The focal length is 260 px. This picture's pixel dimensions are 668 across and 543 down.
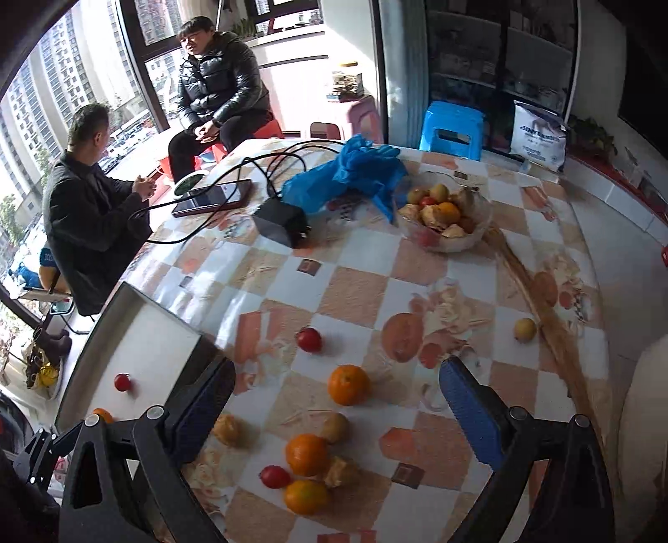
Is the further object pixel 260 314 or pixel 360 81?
pixel 360 81

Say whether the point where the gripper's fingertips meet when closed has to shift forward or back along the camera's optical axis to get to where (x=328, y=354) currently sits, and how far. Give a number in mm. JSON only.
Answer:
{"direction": "forward", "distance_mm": 112}

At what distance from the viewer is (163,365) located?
24.7 centimetres

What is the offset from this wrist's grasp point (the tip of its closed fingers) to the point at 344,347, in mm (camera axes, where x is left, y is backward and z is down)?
(-6, -114, 23)

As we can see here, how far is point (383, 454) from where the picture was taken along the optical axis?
0.183 meters

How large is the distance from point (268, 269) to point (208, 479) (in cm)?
25.2

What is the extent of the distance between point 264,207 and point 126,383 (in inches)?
11.74

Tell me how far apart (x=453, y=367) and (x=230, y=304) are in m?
0.260

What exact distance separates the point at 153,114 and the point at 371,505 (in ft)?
7.586

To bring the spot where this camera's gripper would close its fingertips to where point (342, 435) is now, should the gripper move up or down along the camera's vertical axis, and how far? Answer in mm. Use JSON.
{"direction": "down", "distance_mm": 84}

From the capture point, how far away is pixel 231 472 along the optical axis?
7.10 inches

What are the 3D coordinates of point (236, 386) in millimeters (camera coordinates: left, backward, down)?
(100, -230, 101)

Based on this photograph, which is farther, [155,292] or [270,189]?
[270,189]

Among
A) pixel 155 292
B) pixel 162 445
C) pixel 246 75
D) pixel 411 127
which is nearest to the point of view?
pixel 162 445

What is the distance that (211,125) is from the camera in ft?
3.239

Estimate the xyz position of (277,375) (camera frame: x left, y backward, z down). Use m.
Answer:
(0.057, -0.234, 0.087)

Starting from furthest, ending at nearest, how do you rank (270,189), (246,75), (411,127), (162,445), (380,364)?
(411,127), (246,75), (270,189), (380,364), (162,445)

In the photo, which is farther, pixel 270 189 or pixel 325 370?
pixel 270 189

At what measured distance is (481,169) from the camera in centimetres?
38.6

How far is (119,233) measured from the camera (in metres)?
0.636

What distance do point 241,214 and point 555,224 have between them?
1.667ft

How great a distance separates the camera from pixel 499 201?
0.336 m

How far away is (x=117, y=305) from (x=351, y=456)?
0.374 m

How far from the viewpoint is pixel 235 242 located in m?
0.346

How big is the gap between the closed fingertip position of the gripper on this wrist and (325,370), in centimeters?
11.3

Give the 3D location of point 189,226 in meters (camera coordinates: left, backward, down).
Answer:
(0.255, -0.387, -0.102)

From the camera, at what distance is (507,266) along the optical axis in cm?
26.7
